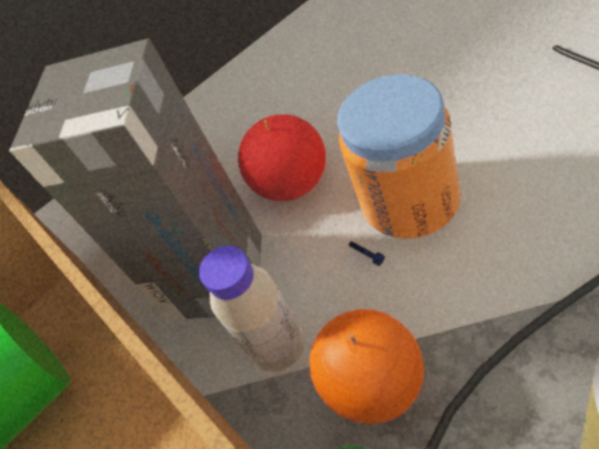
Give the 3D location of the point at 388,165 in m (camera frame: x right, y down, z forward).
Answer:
(0.055, -0.038, 0.390)

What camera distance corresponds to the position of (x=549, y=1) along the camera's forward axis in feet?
1.841

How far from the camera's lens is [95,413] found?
0.437 meters

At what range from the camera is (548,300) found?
0.405m

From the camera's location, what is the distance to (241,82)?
62.0cm

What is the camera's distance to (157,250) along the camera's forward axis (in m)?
0.387

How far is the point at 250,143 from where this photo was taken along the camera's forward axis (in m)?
0.470

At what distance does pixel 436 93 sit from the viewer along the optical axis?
15.39 inches

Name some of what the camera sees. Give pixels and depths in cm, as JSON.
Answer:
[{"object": "jar", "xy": [401, 155], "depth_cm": 38.1}, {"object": "bottle", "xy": [251, 309], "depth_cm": 36.2}]

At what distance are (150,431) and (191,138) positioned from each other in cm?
20.8

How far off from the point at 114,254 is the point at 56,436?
0.154 m

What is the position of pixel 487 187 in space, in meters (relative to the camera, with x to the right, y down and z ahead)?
(0.138, -0.029, 0.465)

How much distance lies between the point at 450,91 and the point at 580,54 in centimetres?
10.1

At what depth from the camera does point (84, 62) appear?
0.338 metres
